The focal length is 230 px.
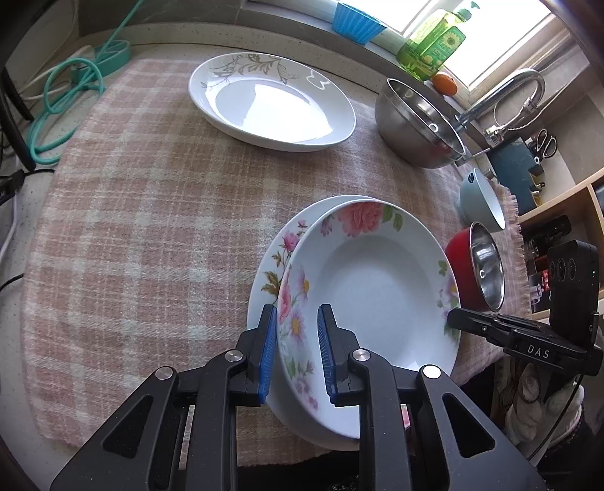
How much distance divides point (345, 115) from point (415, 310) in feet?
0.708

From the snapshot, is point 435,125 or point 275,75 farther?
point 435,125

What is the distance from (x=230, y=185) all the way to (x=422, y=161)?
23.4cm

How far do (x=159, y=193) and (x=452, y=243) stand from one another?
30.0cm

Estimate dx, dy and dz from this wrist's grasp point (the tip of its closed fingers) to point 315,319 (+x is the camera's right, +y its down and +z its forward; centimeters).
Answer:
(1.2, 0.9, 1.5)

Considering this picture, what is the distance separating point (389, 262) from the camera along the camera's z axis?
0.189 metres

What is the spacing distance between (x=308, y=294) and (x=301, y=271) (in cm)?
1.7

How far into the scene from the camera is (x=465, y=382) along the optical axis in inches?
8.50

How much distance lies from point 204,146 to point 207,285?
0.118m

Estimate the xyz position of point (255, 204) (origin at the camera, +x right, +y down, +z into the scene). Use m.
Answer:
(-0.033, -0.036, 0.176)

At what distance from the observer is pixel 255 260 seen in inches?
6.31

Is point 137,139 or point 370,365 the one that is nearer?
point 370,365

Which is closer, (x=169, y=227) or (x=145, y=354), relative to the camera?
(x=145, y=354)

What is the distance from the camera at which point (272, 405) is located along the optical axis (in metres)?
0.108

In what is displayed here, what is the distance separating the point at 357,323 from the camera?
168mm

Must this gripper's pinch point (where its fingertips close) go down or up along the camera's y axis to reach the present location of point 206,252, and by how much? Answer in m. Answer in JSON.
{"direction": "up", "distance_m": 0.034}

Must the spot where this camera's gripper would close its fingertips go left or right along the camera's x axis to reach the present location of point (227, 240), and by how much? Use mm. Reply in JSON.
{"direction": "left", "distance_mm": 50}

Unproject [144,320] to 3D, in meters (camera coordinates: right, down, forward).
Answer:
(-0.100, 0.045, 0.122)

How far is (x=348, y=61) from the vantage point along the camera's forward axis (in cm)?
34.0

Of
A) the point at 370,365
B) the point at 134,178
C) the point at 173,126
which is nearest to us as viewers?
the point at 370,365

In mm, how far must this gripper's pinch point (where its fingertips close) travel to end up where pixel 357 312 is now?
62

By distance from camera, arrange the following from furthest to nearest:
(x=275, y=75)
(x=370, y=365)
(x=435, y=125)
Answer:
(x=435, y=125) > (x=275, y=75) > (x=370, y=365)

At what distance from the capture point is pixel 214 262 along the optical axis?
152 mm

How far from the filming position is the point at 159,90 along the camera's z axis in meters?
0.174

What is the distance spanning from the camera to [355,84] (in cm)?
38.9

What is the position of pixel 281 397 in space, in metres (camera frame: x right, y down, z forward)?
(-0.009, 0.079, 0.107)

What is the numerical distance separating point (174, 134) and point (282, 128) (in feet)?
0.352
